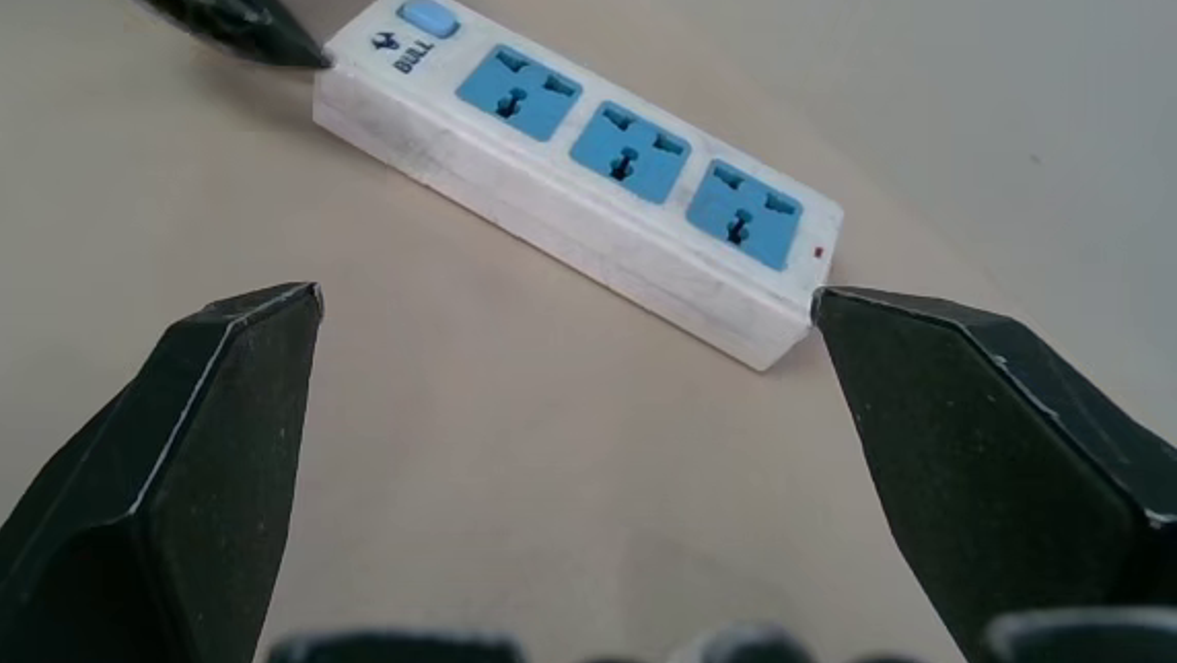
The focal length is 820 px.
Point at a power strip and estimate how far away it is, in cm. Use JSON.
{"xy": [515, 132], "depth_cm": 25.1}
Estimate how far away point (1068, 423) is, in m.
0.064
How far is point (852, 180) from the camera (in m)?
0.334
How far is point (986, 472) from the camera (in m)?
0.071
